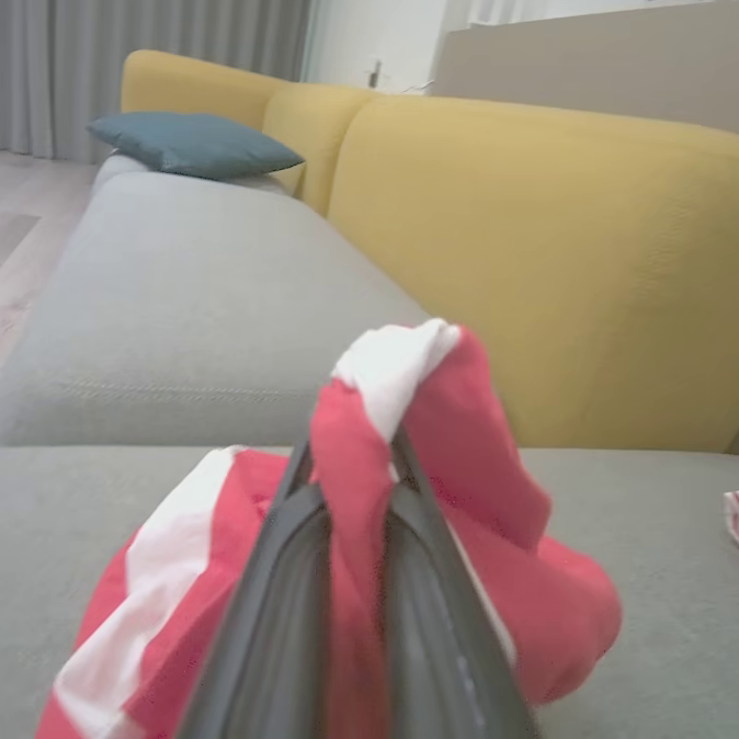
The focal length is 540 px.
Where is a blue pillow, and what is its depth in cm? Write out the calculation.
Position in the image: (196, 145)
Edge pixels: (87, 127), (303, 161)
Size in the image = sqrt((303 - 87)**2 + (161 - 127)**2) = 219 px
Actual size ~ 65.0 cm
Distance = focal length * actual size / size in the image = 540 * 65.0 / 219 = 160.3 cm
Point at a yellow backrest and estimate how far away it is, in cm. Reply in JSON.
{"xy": [615, 238], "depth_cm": 57.8}
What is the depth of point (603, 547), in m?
0.344
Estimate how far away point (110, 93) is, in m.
3.109
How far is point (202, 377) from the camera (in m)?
0.520
